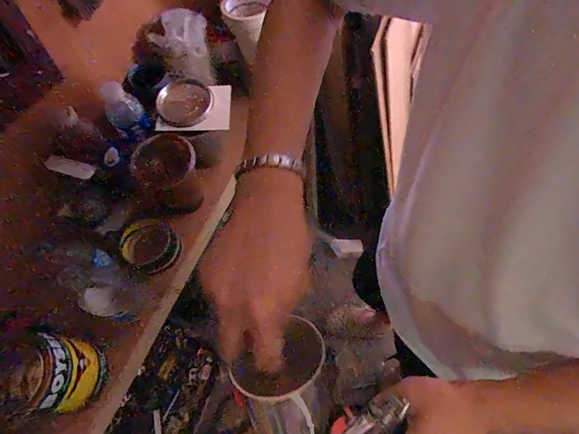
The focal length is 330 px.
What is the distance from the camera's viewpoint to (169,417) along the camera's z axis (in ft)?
1.875

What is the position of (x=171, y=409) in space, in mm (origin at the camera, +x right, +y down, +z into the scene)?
(-204, 333, 578)

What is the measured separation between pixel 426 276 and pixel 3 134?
0.541 meters

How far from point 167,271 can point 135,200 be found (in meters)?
0.138

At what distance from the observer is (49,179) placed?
466mm

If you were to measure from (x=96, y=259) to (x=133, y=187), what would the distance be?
12.8 cm

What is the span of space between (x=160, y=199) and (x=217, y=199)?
0.096 m

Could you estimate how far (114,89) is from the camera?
49.8cm

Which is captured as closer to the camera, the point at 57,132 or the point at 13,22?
the point at 13,22

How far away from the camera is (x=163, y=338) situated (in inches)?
23.59

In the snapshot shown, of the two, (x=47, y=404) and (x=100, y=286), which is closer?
(x=47, y=404)

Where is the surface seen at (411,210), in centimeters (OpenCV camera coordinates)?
(12.7, -0.7, 34.8)

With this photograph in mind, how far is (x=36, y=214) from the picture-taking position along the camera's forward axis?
472 millimetres

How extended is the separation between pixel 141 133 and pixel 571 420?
1135mm

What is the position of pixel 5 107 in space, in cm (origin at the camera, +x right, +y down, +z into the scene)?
(-34.0, -13.1, 39.9)

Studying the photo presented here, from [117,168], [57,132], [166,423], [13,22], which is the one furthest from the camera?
[166,423]

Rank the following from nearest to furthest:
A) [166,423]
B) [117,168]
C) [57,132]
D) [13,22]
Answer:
1. [13,22]
2. [57,132]
3. [117,168]
4. [166,423]

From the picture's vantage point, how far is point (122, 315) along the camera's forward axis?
22.23 inches

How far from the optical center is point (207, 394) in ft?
1.990

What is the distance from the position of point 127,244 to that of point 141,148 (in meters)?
0.163

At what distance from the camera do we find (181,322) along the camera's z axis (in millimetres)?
615

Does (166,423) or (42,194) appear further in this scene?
(166,423)

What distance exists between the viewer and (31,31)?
1.206 feet
